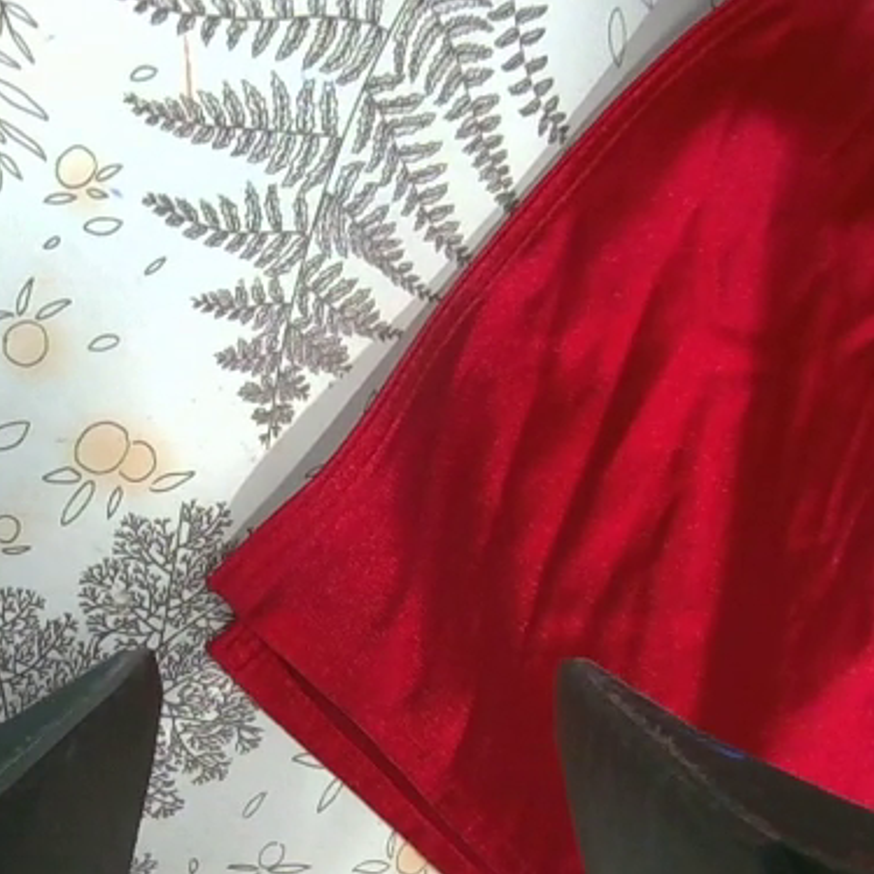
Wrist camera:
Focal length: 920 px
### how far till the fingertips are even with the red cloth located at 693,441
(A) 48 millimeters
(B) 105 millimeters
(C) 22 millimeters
B

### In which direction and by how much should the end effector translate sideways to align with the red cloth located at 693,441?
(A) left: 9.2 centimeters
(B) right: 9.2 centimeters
B

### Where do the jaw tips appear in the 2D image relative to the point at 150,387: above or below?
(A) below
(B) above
A

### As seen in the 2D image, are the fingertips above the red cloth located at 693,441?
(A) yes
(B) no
B

